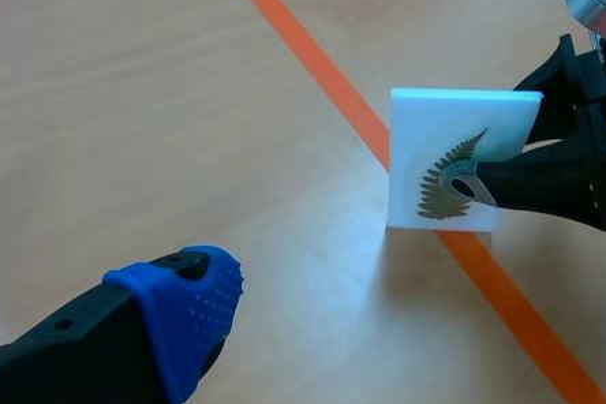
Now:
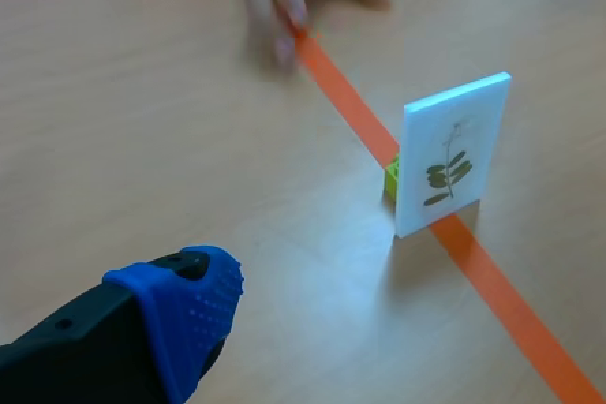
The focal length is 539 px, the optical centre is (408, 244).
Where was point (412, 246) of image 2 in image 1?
[410, 241]
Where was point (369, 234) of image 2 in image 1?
[369, 232]
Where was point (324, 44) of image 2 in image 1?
[323, 43]
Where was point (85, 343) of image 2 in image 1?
on the gripper
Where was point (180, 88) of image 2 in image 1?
[180, 87]
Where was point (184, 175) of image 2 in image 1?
[185, 175]
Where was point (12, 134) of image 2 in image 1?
[13, 135]
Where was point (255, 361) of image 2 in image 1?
[256, 360]
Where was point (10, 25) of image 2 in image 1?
[9, 26]
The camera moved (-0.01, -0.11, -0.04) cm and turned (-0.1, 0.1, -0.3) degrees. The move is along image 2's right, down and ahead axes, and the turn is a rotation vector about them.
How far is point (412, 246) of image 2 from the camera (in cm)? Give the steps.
Match in image 1: (410, 241)
Lens distortion: small
Corrected for the turn = (410, 241) rotated by (0.1, -0.1, 0.3) degrees = (409, 240)
Disparity in y = 240 - 246 = -6 px, too small to triangulate
Estimated depth: about 30.0 cm
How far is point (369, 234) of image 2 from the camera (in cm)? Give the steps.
Match in image 1: (369, 232)
Lens distortion: small
Corrected for the turn = (369, 232) rotated by (0.1, -0.1, 0.3) degrees = (368, 231)
Disparity in y = 231 - 234 = -3 px, too small to triangulate
Estimated depth: about 30.1 cm
